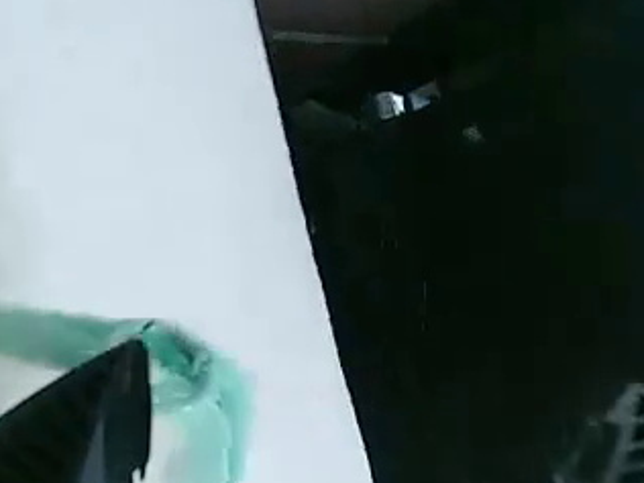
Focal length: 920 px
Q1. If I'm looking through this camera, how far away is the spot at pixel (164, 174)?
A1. Around 0.504 m

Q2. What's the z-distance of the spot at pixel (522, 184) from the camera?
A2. Around 0.779 m

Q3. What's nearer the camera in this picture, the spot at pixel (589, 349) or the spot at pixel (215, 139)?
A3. The spot at pixel (215, 139)

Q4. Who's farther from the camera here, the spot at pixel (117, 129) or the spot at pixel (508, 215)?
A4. The spot at pixel (508, 215)

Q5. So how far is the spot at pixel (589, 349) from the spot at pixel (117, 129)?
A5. Around 0.435 m

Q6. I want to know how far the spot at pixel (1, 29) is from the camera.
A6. Around 0.449 m

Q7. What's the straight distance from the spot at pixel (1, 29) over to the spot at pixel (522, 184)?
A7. Around 0.467 m

